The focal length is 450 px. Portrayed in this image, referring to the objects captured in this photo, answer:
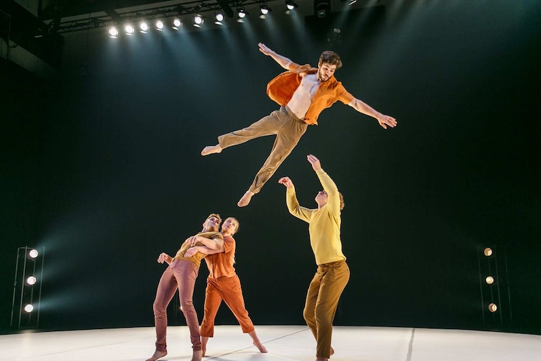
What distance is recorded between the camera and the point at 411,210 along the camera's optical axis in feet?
22.7

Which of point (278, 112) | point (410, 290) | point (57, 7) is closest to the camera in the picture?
point (278, 112)

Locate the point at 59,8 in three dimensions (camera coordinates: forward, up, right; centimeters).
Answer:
(804, 303, -373)

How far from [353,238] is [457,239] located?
1541 millimetres

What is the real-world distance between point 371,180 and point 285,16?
3289 mm

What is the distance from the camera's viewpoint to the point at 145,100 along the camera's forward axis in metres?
8.17

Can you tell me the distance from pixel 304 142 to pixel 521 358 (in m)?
4.57

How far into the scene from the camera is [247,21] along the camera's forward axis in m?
8.12

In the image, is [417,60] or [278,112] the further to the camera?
[417,60]

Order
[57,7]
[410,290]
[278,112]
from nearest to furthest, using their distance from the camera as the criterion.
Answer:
[278,112]
[410,290]
[57,7]

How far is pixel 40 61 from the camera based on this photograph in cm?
803

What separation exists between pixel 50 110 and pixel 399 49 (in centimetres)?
613

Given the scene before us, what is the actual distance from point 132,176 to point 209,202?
144 centimetres

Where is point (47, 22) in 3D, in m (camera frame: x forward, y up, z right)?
(8.56, 2.97, -4.18)

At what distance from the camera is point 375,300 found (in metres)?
6.92

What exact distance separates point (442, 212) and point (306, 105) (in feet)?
12.7

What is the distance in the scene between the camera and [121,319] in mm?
7474

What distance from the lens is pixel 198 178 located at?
307 inches

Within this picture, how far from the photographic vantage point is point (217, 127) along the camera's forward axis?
25.9 feet

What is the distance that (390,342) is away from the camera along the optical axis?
16.4ft

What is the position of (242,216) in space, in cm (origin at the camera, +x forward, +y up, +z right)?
(758, -60, -47)

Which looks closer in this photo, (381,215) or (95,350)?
(95,350)
